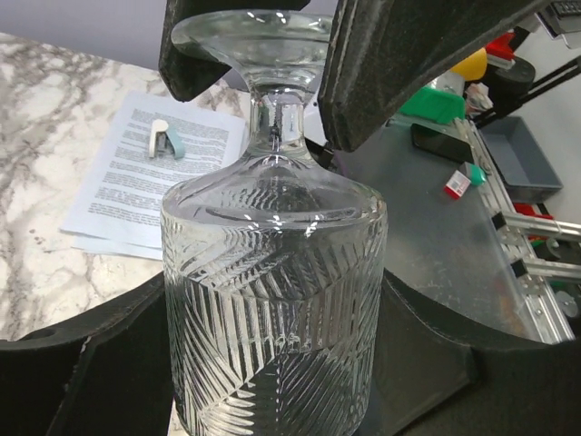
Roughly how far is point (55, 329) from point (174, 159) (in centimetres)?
52.3

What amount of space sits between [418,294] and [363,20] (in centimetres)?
7.3

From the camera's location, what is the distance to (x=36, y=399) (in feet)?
0.191

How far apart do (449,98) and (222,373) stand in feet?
2.958

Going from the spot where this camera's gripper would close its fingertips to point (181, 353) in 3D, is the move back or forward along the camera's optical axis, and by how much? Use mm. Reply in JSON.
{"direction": "back", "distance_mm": 51}

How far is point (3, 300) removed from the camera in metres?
0.393

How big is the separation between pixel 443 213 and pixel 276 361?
2.308 ft

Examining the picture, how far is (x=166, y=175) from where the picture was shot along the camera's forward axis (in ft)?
1.798

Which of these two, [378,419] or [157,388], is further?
[378,419]

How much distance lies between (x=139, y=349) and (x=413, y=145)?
80.7cm

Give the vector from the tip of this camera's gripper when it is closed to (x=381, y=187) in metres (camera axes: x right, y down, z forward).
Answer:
(0.179, -0.087, 0.547)

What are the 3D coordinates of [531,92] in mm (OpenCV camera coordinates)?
(1077, -589, 1591)

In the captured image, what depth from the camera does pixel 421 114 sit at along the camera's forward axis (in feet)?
2.856

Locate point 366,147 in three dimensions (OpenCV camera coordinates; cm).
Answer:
(15.3, -15.7, 74.8)

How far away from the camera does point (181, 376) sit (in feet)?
0.329

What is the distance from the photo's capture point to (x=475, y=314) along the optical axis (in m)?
0.605

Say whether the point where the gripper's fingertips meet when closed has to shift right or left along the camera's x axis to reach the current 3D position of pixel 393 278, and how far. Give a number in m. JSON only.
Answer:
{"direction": "right", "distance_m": 0.040}

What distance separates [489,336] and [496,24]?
77 millimetres

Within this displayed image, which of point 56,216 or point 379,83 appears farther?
point 56,216

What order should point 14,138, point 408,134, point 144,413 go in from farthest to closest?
point 408,134, point 14,138, point 144,413

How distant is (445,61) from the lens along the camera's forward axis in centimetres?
9.0

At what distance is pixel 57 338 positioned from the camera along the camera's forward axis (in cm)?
7.0

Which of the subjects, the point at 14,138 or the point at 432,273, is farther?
the point at 432,273

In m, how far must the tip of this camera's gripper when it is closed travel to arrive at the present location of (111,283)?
0.369

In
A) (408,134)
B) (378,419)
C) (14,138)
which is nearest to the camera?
(378,419)

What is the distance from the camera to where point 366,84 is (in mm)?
74

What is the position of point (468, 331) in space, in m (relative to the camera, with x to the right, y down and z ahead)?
(0.038, 0.023, 0.076)
